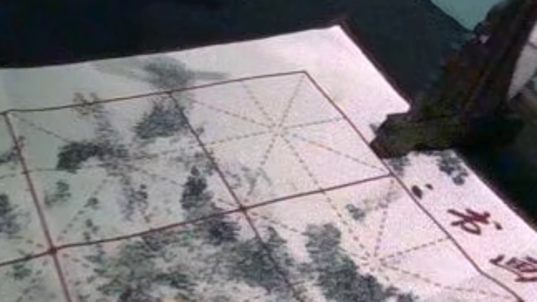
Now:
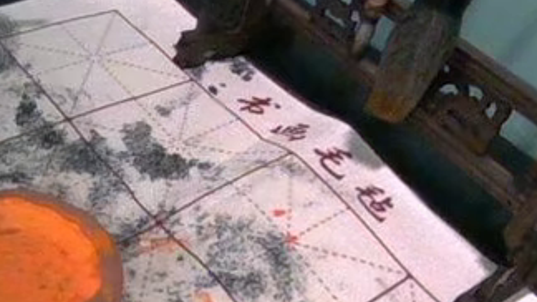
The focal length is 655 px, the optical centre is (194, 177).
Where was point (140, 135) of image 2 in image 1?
[327, 242]
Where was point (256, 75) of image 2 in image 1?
[469, 178]
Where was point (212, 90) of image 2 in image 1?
[416, 192]
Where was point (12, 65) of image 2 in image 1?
[183, 127]
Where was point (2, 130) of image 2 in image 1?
[165, 212]
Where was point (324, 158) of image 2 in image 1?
out of view
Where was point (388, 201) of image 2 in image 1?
out of view
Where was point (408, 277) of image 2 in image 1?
out of view
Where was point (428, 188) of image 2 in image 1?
out of view
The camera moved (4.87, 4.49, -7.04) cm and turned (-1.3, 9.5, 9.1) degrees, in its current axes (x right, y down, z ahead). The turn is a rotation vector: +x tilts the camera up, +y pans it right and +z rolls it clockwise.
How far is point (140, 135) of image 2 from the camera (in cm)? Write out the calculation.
Match in image 1: (327, 242)
Lens distortion: small
With the camera's turn undone = (327, 242) rotated by (1.3, -9.5, -9.1) degrees = (224, 213)
Disparity in x = 224 - 140 = 84 px
Pixels from centre = 224 - 194 = 30 px
Depth = (focal length * move right - pixels from centre * move ahead) / disparity = (655 * 4.87 - 30 * (-7.04)) / 84 = (3189.85 - (-211.2)) / 84 = 3401.05 / 84 = 40.5 cm
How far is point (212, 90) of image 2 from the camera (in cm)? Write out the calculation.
Match in image 1: (416, 192)
Lens distortion: small
With the camera's turn undone = (416, 192) rotated by (1.3, -9.5, -9.1) degrees = (299, 151)
Disparity in x = 299 - 212 = 87 px
Pixels from centre = 299 - 194 = 105 px
Depth = (focal length * move right - pixels from centre * move ahead) / disparity = (655 * 4.87 - 105 * (-7.04)) / 87 = (3189.85 - (-739.2)) / 87 = 3929.05 / 87 = 45.2 cm
